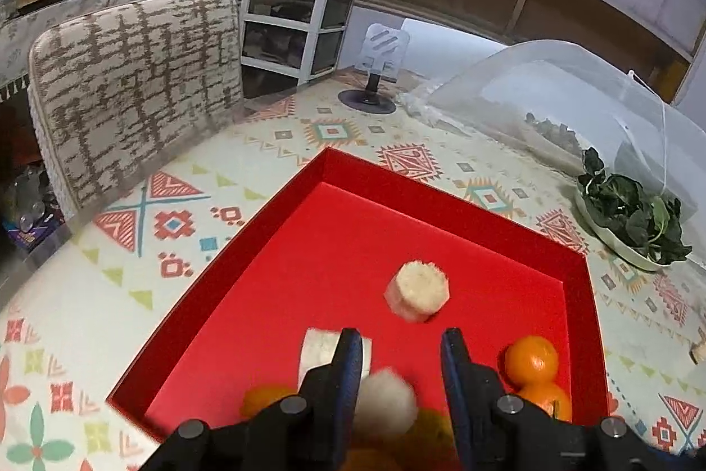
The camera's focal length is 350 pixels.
At a 66 mm opening, is the pale fruit chunk seen at (x=419, y=289) too wide for the gripper fingers?
1: No 2: Yes
1
Hey, how would you shift the red tray seen at (x=315, y=259) so it ends up where the pale fruit chunk seen at (x=419, y=289) is? Use the camera's left/right, up/down and forward/back.
1: 66 mm to the right / 17 mm down / 22 mm back 2: 66 mm to the left / 17 mm down / 22 mm back
1
